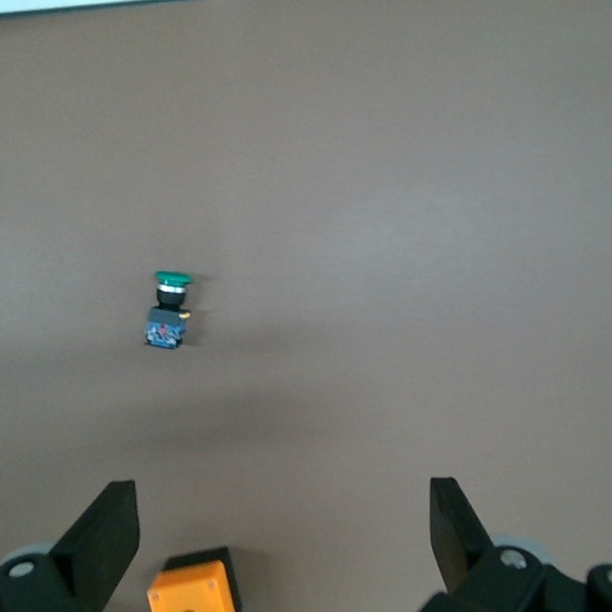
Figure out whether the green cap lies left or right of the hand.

Left.

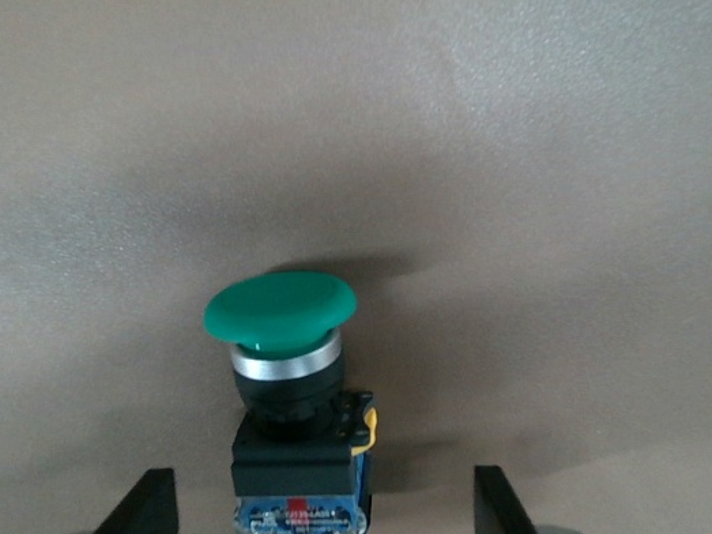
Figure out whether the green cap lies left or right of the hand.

Left.

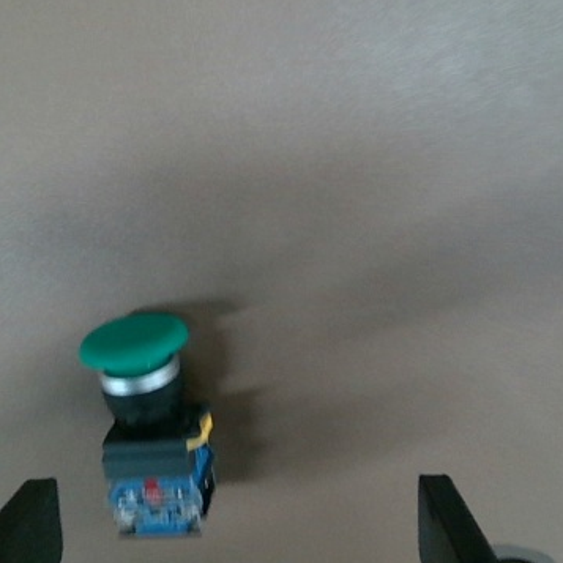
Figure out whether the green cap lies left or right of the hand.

Left.

